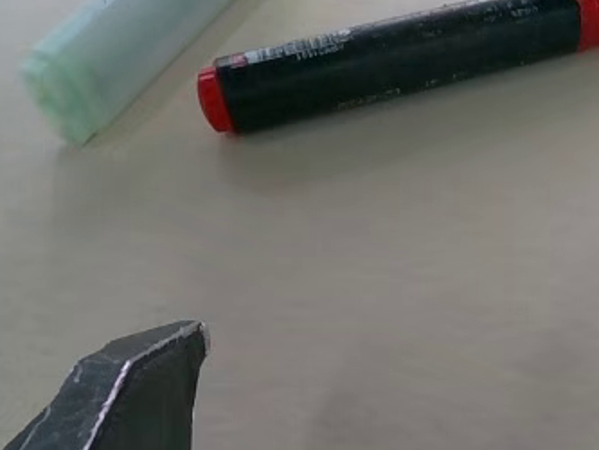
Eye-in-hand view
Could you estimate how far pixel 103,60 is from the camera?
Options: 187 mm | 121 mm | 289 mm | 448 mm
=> 187 mm
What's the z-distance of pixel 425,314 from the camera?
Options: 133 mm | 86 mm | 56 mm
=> 133 mm
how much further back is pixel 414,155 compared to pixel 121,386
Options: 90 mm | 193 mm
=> 90 mm
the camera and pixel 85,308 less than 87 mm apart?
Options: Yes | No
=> No
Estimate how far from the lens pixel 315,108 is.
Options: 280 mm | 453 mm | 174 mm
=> 174 mm
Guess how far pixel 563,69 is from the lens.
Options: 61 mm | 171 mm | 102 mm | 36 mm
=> 171 mm
